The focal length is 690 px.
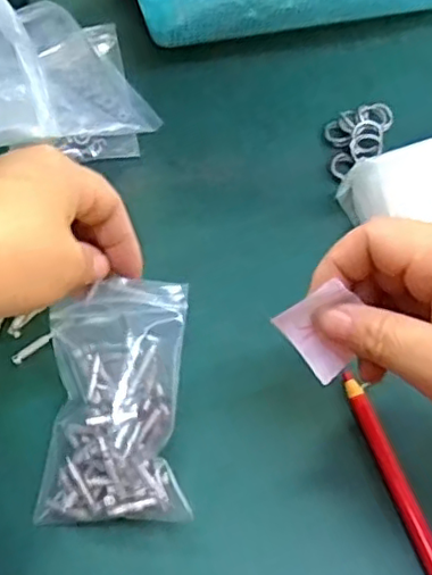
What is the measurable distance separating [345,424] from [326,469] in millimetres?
25

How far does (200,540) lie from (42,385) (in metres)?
0.111

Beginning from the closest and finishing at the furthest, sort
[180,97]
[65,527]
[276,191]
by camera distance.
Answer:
[65,527] < [276,191] < [180,97]

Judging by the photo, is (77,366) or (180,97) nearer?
(77,366)

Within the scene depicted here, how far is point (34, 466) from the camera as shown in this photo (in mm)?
327

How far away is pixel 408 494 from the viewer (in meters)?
0.329

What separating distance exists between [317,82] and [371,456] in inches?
10.45

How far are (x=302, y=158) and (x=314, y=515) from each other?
22.0cm

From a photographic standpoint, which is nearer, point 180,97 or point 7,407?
point 7,407

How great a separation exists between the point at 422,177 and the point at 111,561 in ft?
0.847

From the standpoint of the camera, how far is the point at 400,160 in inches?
15.32

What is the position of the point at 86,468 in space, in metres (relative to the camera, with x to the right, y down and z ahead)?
(-0.060, 0.084, 0.311)

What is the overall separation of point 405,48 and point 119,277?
296 mm

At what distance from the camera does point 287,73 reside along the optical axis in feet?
1.594

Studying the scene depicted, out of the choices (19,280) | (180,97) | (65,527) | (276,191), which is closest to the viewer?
(19,280)

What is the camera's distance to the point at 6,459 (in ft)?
1.079

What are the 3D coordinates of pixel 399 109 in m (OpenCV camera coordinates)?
(0.122, -0.119, 0.470)

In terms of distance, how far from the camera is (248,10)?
1.508 ft

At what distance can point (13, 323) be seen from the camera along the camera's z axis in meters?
0.365

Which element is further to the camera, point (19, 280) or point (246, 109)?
point (246, 109)

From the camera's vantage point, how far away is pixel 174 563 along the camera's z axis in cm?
31.3

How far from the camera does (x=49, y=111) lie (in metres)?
0.400

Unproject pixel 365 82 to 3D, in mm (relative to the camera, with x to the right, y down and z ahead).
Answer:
(102, -140, 480)
